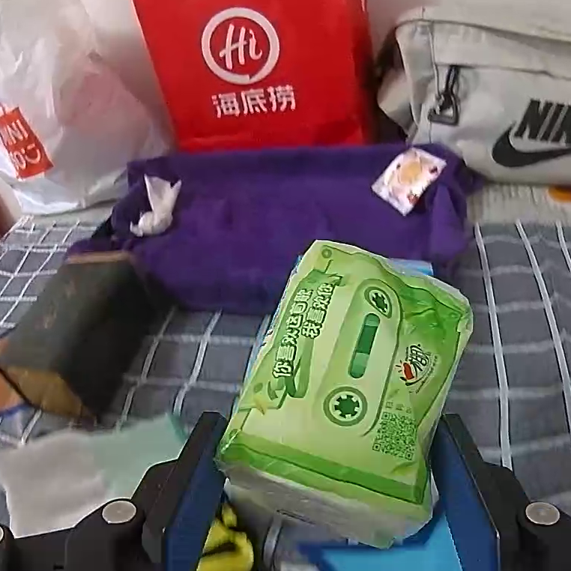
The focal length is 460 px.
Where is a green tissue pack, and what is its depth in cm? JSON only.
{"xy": [327, 436], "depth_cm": 10.5}
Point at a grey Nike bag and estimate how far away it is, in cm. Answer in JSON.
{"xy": [536, 105], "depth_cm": 38.3}
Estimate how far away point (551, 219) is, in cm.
39.8
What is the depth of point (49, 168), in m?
0.454
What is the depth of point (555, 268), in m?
0.347
